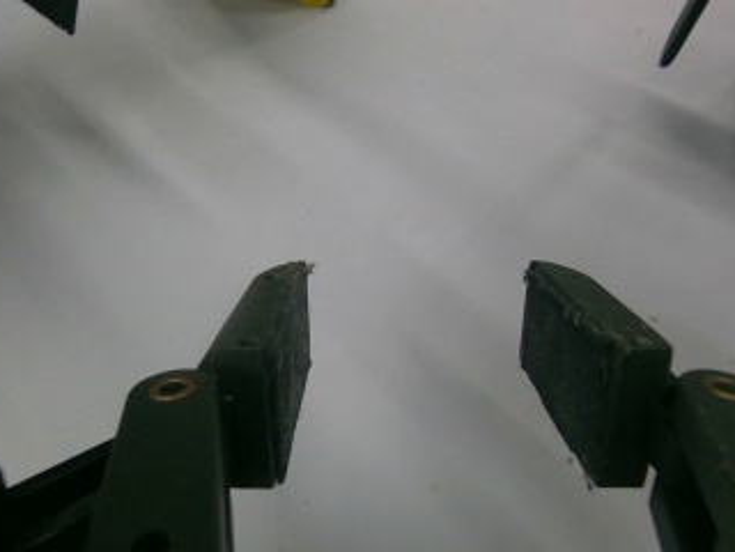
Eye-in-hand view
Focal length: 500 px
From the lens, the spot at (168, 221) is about 8.1 inches away.
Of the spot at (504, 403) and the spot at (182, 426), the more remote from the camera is the spot at (504, 403).
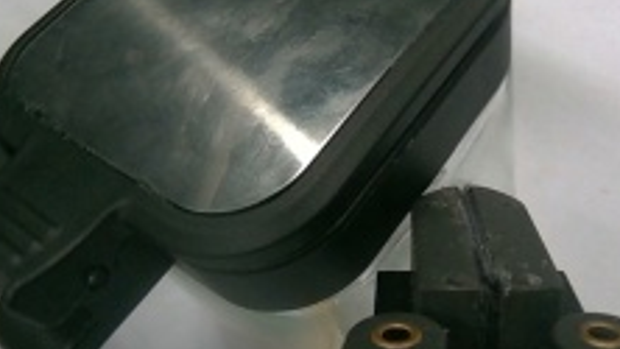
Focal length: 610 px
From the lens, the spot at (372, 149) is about 3.7 inches away.
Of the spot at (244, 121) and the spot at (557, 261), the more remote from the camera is the spot at (557, 261).
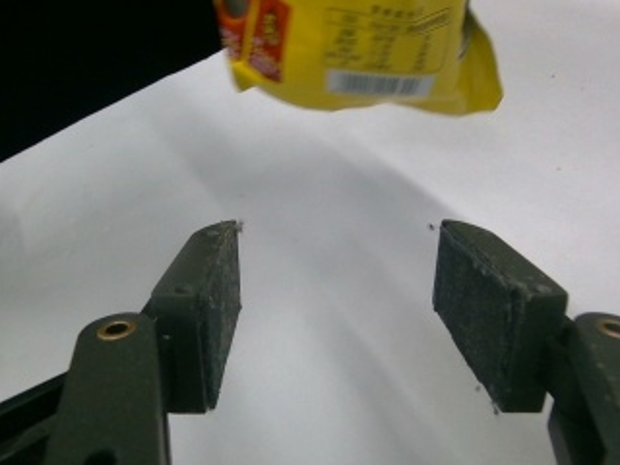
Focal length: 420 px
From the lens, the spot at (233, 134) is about 10.9 inches away.
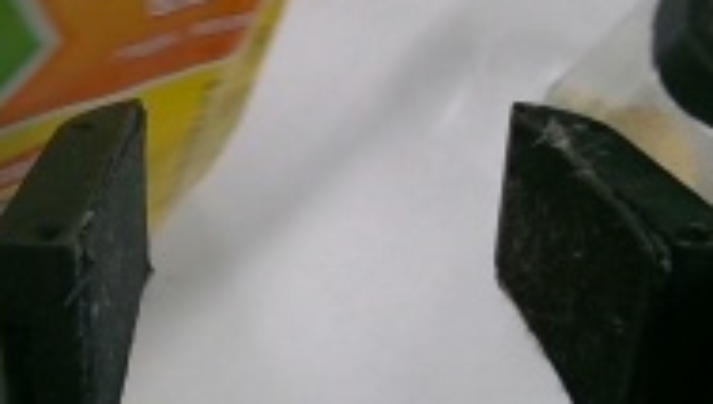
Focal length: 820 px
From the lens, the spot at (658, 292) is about 3.1 inches away.
